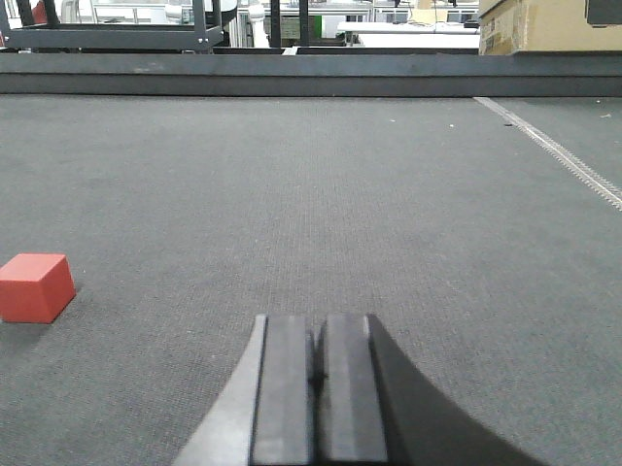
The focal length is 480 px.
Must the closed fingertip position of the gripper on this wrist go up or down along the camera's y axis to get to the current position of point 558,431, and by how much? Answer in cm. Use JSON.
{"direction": "down", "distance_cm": 8.4}

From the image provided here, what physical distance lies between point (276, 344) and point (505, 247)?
14.91 inches

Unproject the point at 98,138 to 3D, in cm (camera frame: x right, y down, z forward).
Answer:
(-31.8, -11.8, 72.5)

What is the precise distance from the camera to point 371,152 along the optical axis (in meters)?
0.67

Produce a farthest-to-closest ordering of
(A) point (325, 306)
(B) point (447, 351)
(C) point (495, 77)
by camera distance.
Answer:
(C) point (495, 77) → (A) point (325, 306) → (B) point (447, 351)

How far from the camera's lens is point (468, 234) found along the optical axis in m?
0.46

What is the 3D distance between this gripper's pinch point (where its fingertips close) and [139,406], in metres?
0.19

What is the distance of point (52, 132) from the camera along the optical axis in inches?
29.39

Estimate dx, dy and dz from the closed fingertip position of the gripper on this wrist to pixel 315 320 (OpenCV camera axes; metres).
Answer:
(0.003, 0.044, 0.220)

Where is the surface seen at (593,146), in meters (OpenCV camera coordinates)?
(0.402, -0.101, 0.690)

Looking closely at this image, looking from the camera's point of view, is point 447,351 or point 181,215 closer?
point 447,351

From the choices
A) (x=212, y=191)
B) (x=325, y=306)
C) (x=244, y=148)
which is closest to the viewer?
(x=325, y=306)

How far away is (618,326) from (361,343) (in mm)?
311

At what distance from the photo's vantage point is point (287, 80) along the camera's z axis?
3.133ft

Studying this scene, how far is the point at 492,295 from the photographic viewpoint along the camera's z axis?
36.6cm

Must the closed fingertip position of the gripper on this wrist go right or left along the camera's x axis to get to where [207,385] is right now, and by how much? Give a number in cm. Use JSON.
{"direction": "left", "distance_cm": 6.1}

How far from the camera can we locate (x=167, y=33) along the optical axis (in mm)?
1593

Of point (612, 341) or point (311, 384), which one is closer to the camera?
point (311, 384)

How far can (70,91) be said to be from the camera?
0.97 m

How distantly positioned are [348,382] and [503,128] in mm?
754

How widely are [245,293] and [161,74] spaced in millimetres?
719

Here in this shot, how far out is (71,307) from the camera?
13.93 inches

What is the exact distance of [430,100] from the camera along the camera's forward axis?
0.94 meters

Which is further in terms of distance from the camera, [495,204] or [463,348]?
[495,204]

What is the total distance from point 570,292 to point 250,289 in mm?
245

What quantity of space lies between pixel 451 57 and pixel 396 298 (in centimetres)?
72.7

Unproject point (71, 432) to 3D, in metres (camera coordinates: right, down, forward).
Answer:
(-0.126, 0.114, 0.256)
